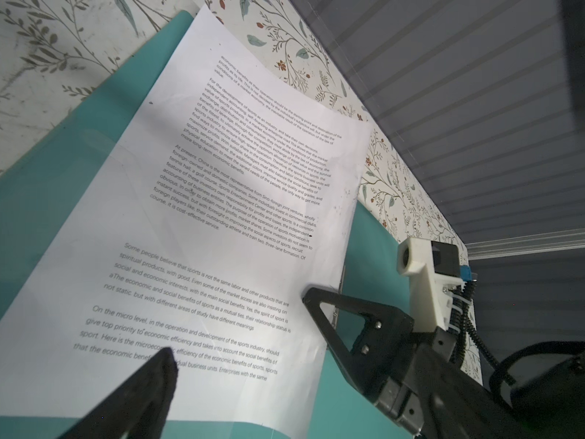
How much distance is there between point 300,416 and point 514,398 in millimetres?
165

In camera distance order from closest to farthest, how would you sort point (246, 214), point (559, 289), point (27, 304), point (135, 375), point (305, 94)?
point (135, 375) → point (27, 304) → point (246, 214) → point (305, 94) → point (559, 289)

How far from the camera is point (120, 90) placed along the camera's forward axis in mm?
182

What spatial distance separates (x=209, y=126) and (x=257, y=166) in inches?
2.24

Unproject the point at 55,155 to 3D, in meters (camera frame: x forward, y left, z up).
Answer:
(0.150, 0.143, 0.036)

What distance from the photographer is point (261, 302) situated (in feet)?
0.738

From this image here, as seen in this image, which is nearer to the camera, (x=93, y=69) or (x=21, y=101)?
(x=21, y=101)

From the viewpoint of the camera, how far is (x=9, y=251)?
0.129 m

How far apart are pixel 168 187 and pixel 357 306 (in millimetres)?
178

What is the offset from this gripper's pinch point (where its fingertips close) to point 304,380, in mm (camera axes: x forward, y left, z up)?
(138, -12, -91)

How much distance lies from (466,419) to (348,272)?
0.856ft

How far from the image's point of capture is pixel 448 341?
0.556ft

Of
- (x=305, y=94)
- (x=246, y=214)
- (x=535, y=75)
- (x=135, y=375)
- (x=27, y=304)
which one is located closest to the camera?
(x=135, y=375)

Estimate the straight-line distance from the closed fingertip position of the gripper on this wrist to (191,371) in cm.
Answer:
11.9

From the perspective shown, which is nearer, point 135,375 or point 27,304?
point 135,375

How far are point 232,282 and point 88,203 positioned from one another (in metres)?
0.112

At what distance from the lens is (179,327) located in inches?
6.92

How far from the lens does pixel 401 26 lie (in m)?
0.396

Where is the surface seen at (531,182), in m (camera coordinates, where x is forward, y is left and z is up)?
(0.572, -0.561, 0.081)

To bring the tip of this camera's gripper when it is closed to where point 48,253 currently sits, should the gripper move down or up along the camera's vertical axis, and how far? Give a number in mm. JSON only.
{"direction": "up", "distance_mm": 33}

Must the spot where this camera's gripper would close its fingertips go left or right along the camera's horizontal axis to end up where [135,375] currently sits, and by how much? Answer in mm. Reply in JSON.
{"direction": "left", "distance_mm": 49}

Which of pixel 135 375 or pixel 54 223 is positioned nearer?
pixel 135 375

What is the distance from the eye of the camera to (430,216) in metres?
0.609

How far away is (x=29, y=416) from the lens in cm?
12.2

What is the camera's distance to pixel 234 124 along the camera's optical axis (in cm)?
24.7

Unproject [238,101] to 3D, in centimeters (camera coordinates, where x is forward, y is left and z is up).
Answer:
(25.7, 5.6, 11.5)

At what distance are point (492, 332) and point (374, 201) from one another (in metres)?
0.621
